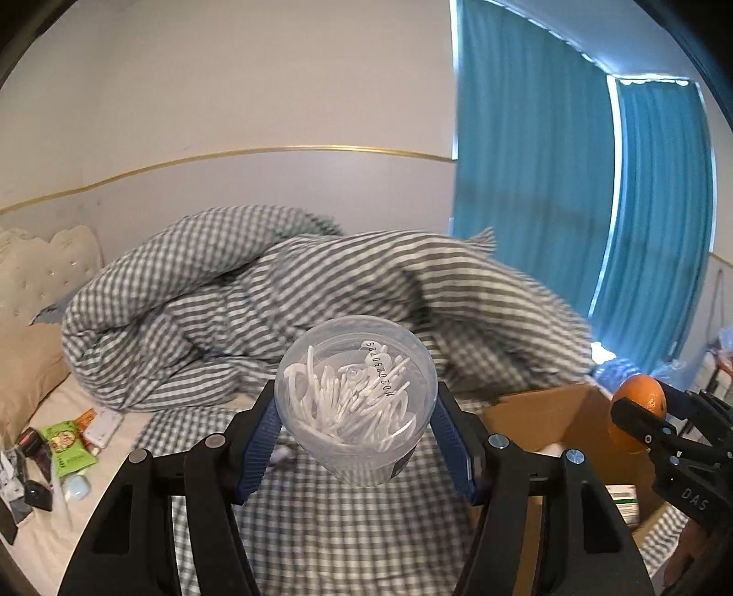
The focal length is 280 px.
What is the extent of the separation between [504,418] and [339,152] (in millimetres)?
1208

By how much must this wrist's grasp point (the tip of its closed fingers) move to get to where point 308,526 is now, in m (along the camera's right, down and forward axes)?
(-0.068, 0.266, 0.185)

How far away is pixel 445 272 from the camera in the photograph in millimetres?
427

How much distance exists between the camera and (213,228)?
463mm

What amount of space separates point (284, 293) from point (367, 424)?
40.8cm

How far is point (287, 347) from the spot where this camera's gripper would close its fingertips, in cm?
40.7

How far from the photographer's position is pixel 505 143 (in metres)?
1.205

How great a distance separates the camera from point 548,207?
1409 mm

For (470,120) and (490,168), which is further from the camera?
(490,168)

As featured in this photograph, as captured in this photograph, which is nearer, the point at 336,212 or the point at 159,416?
the point at 159,416

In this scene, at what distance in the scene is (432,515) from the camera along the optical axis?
0.330 m

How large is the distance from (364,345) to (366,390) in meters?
0.019

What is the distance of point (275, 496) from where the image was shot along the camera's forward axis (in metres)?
0.358

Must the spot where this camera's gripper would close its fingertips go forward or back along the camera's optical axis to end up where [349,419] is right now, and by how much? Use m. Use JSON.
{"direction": "back", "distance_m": 0.037}

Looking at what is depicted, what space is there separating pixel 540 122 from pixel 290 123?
1.456 metres

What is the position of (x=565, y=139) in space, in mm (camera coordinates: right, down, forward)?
(1372, -1140, 1194)

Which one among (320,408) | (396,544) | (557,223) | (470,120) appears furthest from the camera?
(557,223)

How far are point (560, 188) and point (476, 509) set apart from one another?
6.281 feet

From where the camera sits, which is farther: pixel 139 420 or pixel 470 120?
pixel 470 120

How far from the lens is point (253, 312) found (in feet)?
1.702

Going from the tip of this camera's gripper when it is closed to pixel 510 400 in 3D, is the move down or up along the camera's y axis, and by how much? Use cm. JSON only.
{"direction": "down", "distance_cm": 9.3}

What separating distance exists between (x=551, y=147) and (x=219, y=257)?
1.904 meters

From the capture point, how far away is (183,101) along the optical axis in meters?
0.879

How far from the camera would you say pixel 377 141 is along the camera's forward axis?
1.126 m

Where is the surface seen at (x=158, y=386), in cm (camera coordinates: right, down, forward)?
(-41.3, 15.2, 47.2)

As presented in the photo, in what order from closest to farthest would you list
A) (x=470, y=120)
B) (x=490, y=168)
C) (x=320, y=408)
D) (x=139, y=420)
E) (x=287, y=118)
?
1. (x=320, y=408)
2. (x=139, y=420)
3. (x=287, y=118)
4. (x=470, y=120)
5. (x=490, y=168)

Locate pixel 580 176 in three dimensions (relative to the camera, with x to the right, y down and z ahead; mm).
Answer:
(1552, -950, 1311)
